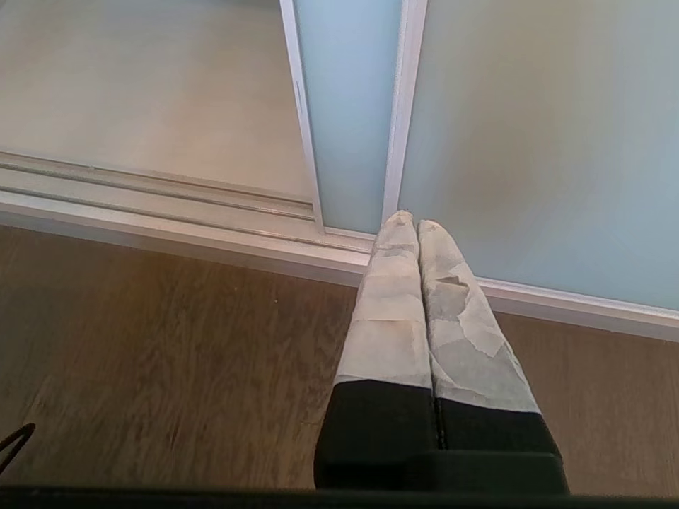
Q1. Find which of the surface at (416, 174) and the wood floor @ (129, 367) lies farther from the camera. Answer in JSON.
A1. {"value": "wood floor @ (129, 367)"}

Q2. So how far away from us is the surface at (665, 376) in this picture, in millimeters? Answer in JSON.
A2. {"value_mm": 666}

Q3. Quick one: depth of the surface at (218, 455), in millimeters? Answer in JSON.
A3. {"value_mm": 652}

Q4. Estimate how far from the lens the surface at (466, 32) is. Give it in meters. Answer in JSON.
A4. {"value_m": 0.315}

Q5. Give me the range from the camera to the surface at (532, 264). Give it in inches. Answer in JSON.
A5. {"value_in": 23.3}

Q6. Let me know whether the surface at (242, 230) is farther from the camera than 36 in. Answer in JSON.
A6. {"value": false}

